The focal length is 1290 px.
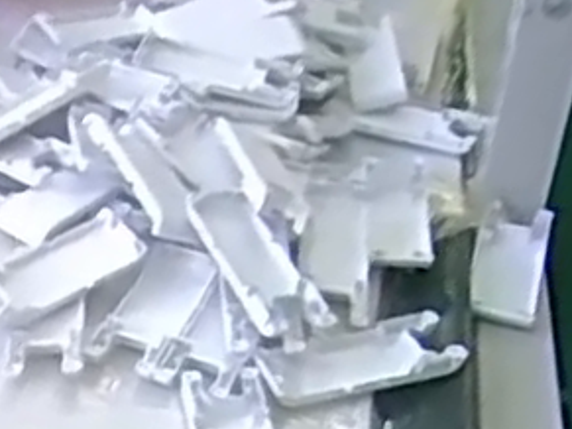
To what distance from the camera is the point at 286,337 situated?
675 mm

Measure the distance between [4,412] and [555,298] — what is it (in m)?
0.337

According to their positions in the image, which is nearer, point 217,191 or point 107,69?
point 217,191

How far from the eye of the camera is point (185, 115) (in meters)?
0.796

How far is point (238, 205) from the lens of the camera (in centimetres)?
73.9

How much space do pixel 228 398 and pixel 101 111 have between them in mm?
234

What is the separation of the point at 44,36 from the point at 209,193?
0.705ft

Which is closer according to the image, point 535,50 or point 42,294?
point 42,294

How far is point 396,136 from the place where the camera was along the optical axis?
0.915 meters

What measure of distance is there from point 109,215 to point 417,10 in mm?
476

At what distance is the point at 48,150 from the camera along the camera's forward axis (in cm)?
76.6

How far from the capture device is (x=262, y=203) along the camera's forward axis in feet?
2.420

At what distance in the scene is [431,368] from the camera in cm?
68.7

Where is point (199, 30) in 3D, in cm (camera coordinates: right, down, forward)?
(-6.3, -13.5, 94.4)

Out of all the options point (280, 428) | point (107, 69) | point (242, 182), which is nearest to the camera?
point (280, 428)

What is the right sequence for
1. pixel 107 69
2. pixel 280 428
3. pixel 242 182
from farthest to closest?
pixel 107 69 > pixel 242 182 > pixel 280 428

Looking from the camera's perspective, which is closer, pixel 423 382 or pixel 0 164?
pixel 423 382

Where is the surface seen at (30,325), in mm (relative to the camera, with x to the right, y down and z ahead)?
(-132, 58, 660)

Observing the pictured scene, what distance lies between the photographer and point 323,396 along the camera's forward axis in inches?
26.12

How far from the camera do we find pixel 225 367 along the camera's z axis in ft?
2.159

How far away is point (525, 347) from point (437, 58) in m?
0.369

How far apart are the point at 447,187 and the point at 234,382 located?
25.1 centimetres

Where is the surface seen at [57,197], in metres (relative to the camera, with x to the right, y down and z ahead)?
(-0.133, -0.010, 0.748)
